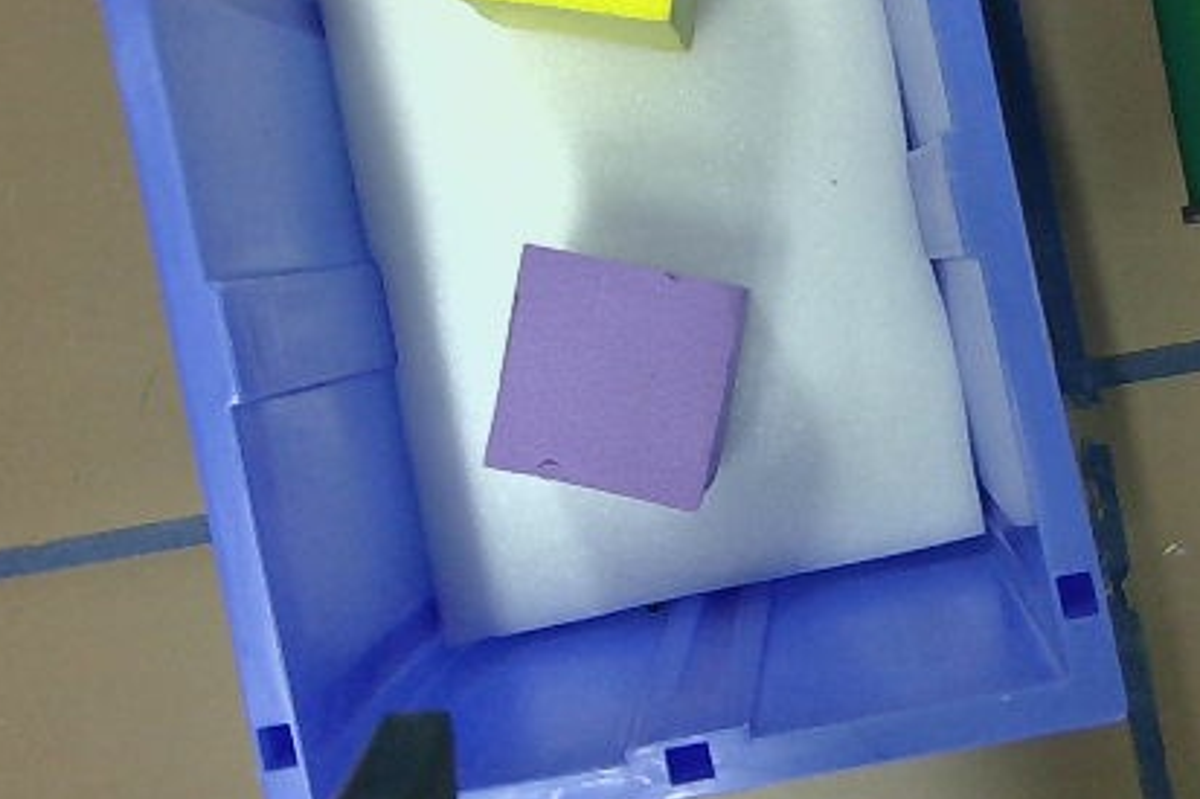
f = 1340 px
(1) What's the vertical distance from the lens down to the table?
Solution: 0.445 m
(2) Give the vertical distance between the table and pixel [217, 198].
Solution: 0.119 m
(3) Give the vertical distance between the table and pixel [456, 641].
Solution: 0.041 m
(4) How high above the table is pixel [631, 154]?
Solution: 0.033 m
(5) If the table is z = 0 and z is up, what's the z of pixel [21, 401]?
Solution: 0.000 m
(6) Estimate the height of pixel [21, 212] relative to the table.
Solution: 0.000 m
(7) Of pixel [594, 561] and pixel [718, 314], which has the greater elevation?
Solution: pixel [718, 314]
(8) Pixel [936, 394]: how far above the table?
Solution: 0.033 m
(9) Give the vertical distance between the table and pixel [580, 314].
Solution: 0.093 m
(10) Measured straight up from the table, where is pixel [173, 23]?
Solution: 0.123 m
